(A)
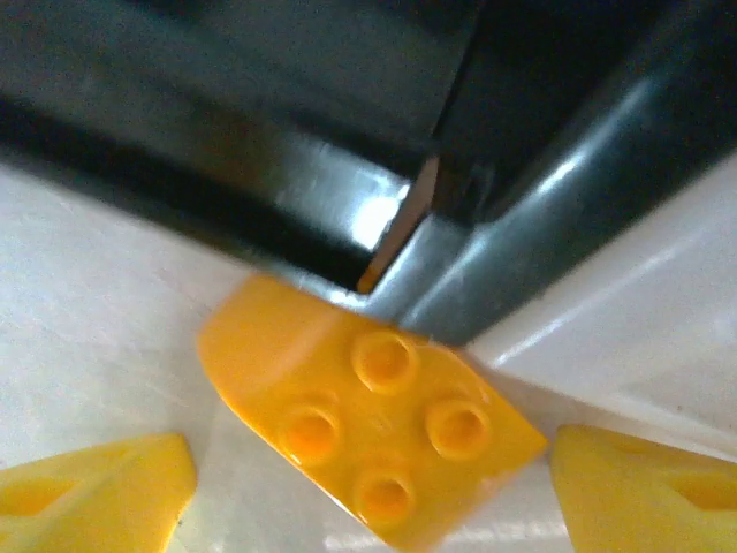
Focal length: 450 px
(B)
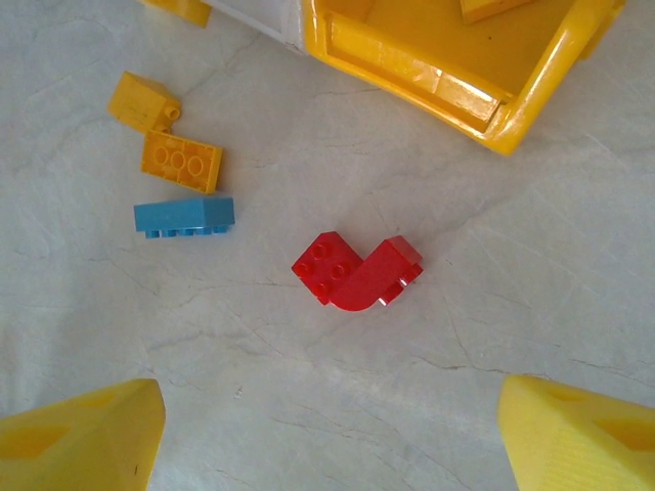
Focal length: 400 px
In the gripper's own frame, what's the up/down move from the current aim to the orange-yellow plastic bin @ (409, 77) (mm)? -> up by 61
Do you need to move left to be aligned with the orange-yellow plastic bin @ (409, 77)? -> no
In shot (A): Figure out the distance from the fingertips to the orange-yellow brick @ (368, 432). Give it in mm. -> 11
